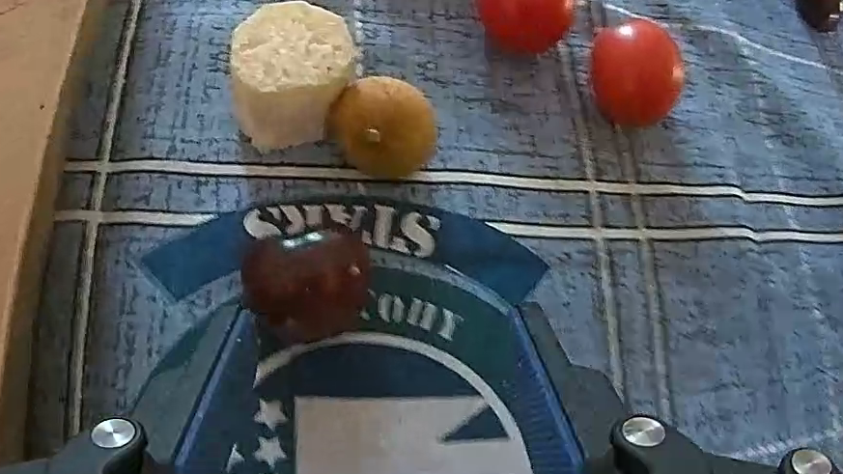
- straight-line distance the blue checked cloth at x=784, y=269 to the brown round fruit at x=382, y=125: 0.15 m.
